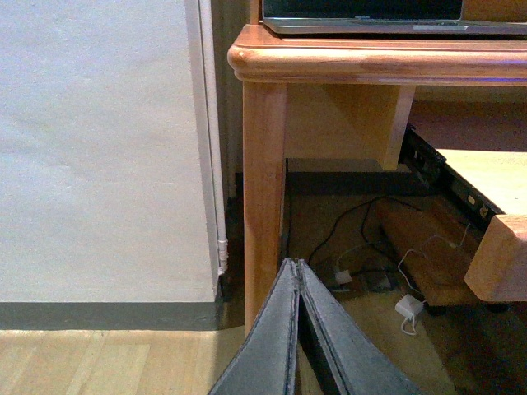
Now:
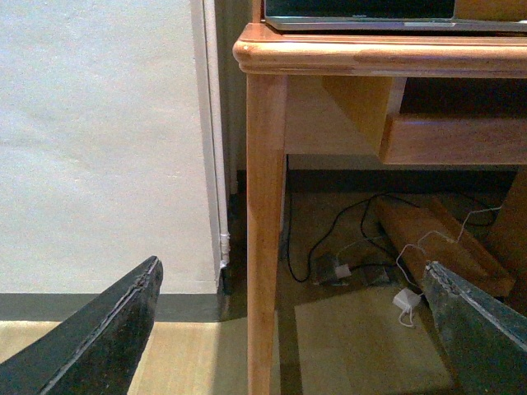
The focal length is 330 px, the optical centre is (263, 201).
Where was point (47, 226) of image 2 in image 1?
[38, 234]
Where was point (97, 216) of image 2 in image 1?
[90, 224]
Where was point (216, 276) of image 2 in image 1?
[213, 284]
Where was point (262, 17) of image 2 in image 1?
[260, 18]
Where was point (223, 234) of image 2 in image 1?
[221, 241]
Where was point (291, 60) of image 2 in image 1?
[290, 67]
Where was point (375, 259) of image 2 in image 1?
[377, 264]
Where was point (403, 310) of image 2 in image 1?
[405, 318]
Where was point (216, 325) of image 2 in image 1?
[214, 333]
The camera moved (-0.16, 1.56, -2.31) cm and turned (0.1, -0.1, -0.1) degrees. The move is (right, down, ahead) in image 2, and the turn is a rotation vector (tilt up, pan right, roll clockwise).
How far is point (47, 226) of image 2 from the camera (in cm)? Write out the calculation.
Match in image 1: (38, 234)
Lens distortion: small
Without the rotation = (38, 234) rotated by (-0.1, 0.1, 0.1) degrees = (39, 234)
Shift in x = 39 − 47 = -8 px, too small to triangulate
Depth by eye ≈ 72.8 cm
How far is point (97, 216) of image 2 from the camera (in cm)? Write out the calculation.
Match in image 1: (90, 224)
Lens distortion: small
Without the rotation = (90, 224) rotated by (-0.1, 0.1, 0.1) degrees = (91, 224)
Shift in y = 224 − 216 = 8 px, too small to triangulate
Depth by eye ≈ 71.9 cm
